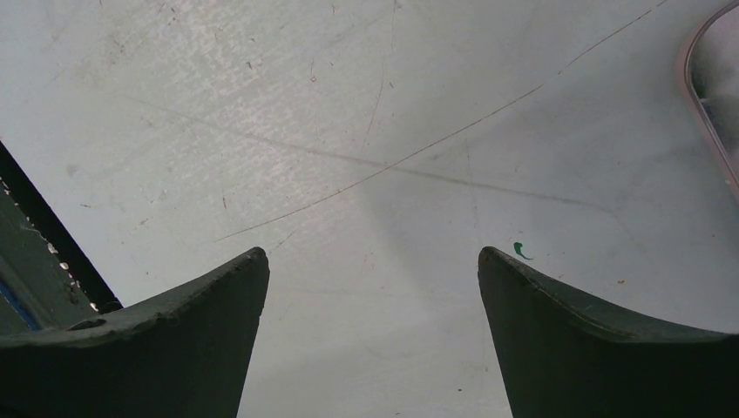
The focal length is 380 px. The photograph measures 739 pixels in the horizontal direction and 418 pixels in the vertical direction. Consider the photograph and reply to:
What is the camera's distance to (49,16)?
0.191m

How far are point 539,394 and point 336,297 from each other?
0.141 metres

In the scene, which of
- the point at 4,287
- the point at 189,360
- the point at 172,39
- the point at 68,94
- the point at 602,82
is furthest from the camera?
the point at 4,287

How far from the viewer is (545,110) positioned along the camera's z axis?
16.5 centimetres

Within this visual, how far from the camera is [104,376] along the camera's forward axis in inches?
2.36

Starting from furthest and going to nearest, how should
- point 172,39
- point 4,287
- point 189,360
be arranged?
1. point 4,287
2. point 172,39
3. point 189,360

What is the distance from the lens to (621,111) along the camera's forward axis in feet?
0.524

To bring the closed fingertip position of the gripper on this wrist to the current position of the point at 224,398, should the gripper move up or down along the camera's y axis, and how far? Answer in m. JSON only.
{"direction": "down", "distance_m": 0.036}

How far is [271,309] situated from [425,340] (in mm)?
95

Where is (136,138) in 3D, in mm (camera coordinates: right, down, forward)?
(-131, -39, 206)

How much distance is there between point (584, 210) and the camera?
0.581 feet

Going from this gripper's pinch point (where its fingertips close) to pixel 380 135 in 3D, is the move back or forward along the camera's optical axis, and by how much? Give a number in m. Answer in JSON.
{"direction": "forward", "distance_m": 0.033}

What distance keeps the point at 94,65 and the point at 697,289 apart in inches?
12.84

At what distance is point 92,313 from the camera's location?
0.257 metres

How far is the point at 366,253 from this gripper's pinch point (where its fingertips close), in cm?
5.7

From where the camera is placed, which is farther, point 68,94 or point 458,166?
point 68,94

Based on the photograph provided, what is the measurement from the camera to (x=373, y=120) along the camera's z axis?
7.09 inches

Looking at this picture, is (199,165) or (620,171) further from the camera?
(199,165)

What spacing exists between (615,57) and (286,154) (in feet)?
0.508

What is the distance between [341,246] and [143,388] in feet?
0.460

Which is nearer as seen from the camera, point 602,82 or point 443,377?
point 602,82

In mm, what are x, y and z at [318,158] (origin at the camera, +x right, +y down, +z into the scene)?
(-28, -26, 192)

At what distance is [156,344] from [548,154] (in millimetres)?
166

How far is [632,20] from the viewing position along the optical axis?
0.487 ft

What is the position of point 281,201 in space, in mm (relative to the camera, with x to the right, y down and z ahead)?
(-50, -4, 204)

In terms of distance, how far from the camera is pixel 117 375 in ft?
0.207

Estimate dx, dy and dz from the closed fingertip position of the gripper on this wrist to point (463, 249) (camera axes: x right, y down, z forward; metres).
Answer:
(0.048, 0.003, 0.046)
